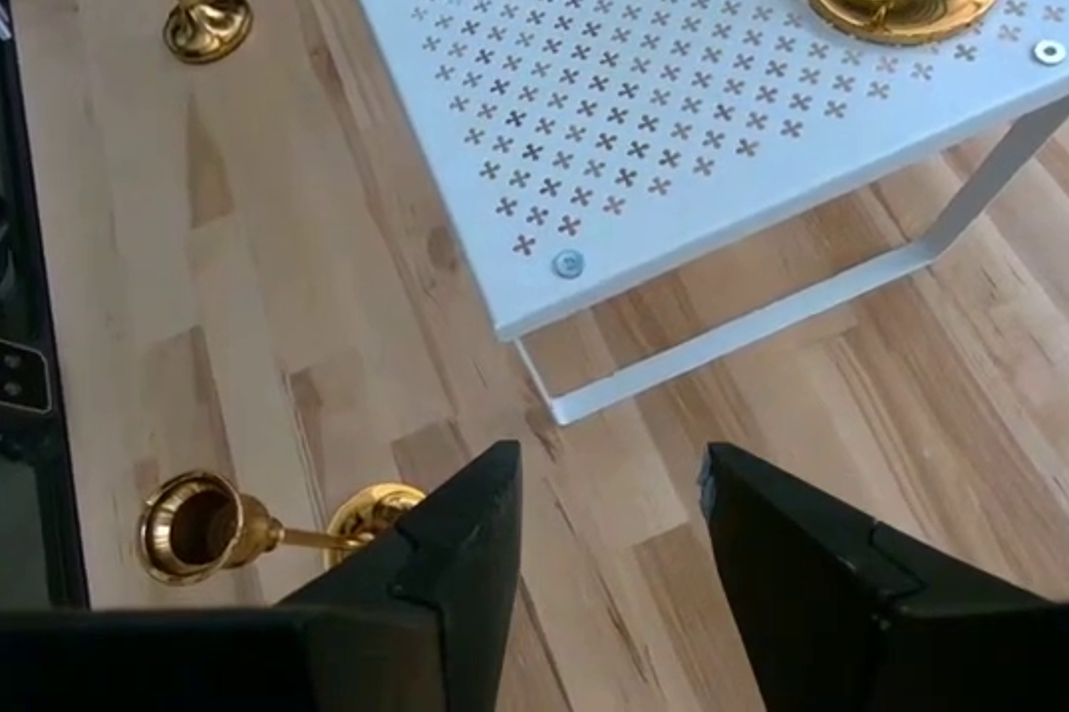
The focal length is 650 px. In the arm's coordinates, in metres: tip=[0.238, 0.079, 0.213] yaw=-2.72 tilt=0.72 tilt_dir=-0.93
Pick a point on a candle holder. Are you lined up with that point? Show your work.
Candle holder: pixel (207, 526)
Going straight down, the gripper lands at: (665, 545)
Offset right in the image ~ -0.136 m
Offset up in the image ~ -0.003 m
Image right, in the arm's axes = (cos(yaw), sin(yaw)) = (cos(-2.72), sin(-2.72)) = (-0.912, -0.409)
Image up, in the arm's axes = (-sin(yaw), cos(yaw)) = (0.409, -0.912)
Move = offset right * image right + offset up * image up = -0.136 * (-0.912, -0.409) + (-0.003) * (0.409, -0.912) = (0.123, 0.058) m
Goal = tip + move = (0.238, 0.079) + (0.123, 0.058) = (0.361, 0.137) m
Length of the move = sqrt(0.123**2 + 0.058**2) = 0.136 m
Lined up (within 0.02 m)? 0.136 >= 0.02, so no
